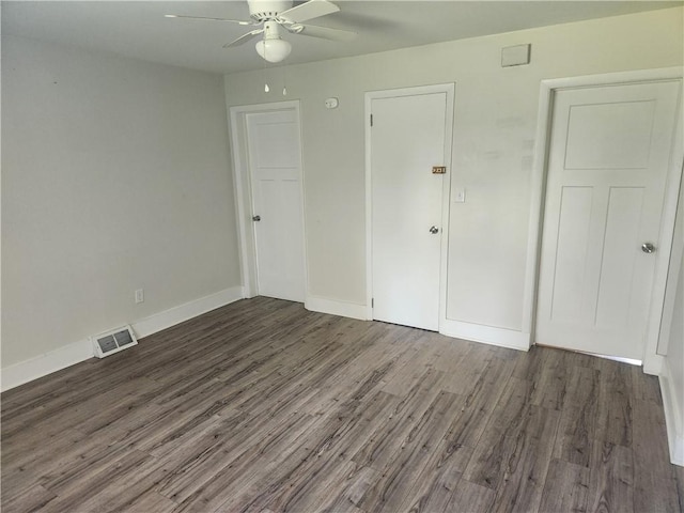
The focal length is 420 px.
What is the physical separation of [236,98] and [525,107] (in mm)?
2924

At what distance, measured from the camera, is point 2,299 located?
9.89 ft

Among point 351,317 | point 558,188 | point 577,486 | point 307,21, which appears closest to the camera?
point 577,486

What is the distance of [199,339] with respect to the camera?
3.92 m

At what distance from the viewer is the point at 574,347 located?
11.4 feet

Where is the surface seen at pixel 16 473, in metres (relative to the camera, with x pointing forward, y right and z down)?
(2.26, -1.74, 1.16)

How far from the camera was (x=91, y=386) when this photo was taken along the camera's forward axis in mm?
3139

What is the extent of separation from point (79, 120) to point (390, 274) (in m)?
2.94

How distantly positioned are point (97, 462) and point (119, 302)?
5.69 ft

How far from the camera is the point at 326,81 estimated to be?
3986mm

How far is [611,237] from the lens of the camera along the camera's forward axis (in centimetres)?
317

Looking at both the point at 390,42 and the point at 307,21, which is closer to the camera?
the point at 307,21

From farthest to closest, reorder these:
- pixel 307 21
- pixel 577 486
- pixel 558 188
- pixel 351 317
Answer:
pixel 351 317 > pixel 558 188 > pixel 307 21 > pixel 577 486

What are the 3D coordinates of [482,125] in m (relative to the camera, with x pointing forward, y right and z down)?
(3.37, 1.12, -1.05)

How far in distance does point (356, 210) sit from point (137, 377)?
2.37m

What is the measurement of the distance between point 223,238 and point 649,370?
4.12 meters

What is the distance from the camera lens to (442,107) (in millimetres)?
3512

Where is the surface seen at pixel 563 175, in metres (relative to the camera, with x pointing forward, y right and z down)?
(3.24, 1.71, -0.62)

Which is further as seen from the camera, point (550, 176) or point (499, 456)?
point (550, 176)

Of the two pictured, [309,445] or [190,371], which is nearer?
[309,445]

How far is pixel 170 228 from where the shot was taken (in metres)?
4.17

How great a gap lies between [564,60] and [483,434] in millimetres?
2618

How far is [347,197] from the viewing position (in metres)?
4.13
